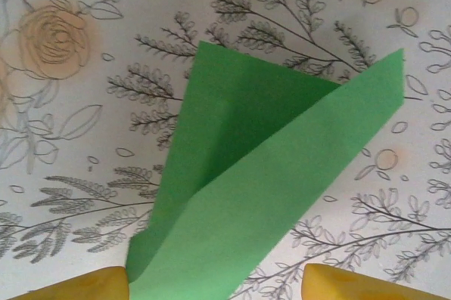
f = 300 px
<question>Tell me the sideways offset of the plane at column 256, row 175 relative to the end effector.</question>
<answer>0.5 inches right</answer>
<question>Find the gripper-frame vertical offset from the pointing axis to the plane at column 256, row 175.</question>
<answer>1.1 inches up</answer>
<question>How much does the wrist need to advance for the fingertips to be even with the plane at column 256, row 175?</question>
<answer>0.6 inches</answer>
